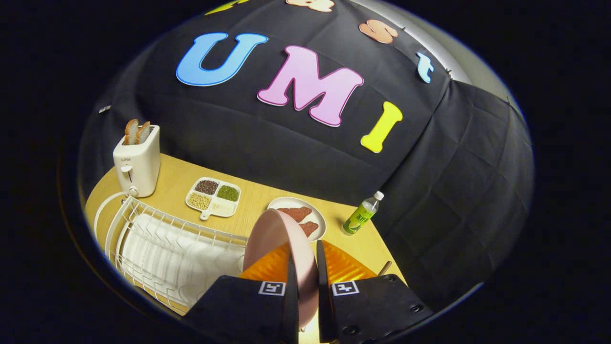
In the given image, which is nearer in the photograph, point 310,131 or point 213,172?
point 213,172

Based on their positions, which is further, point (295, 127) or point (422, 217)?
point (422, 217)

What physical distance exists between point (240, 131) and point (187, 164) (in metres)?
0.256

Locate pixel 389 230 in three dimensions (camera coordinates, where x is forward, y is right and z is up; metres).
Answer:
(0.879, 0.529, -0.389)

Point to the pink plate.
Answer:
(279, 239)

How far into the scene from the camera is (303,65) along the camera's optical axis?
1.389 ft

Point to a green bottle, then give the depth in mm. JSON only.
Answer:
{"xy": [362, 215], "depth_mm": 464}

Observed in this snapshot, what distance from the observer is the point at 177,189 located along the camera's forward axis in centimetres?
34.6

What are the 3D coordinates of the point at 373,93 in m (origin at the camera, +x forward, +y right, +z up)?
(0.556, 0.286, 0.430)

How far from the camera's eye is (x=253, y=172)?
0.622 m

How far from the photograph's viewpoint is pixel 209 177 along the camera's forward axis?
44.7 centimetres

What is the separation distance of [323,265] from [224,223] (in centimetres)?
33.6

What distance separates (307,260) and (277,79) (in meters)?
0.584

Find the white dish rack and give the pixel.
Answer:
[162,248]

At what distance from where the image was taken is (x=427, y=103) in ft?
2.116

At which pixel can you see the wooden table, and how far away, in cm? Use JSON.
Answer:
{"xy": [176, 177], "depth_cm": 38.5}

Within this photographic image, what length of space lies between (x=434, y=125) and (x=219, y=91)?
116.2 cm

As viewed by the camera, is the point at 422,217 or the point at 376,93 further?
the point at 422,217

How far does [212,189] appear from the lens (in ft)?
1.347

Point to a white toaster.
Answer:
(136,165)

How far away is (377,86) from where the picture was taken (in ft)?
1.759

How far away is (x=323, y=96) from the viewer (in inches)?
20.43
